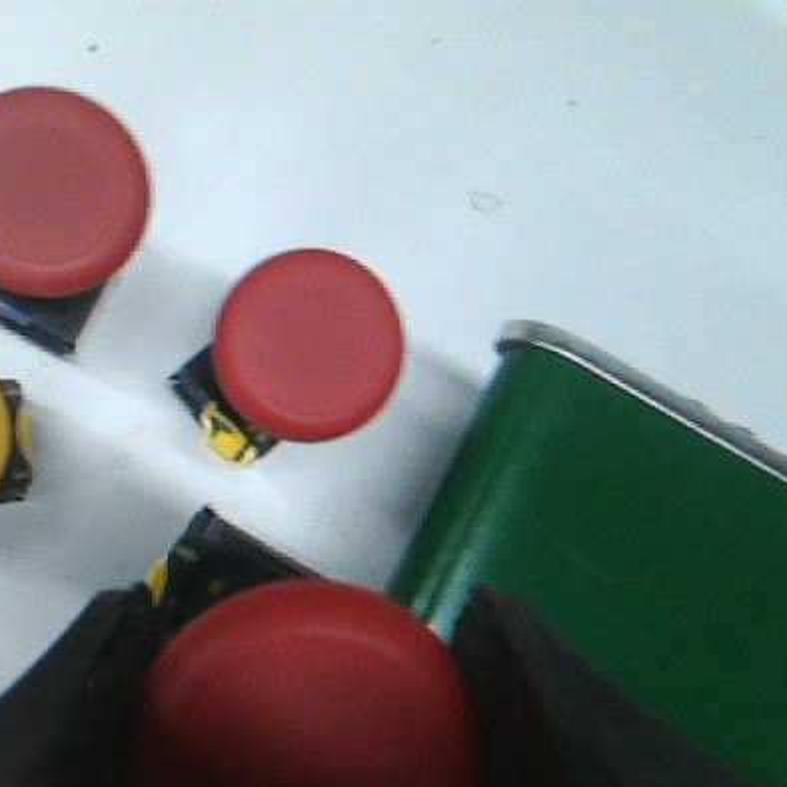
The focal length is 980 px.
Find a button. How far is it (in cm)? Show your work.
Position in the image: (38, 178)
Edge pixels: (42, 88), (42, 296)
Span in pixels = 296 - 88 = 208 px
Real span: about 3.8 cm
Distance = focal length * real span / span in pixels = 980 * 3.8 / 208 = 17.9 cm
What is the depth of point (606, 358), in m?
0.206
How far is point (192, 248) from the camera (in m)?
0.260
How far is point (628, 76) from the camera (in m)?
0.292
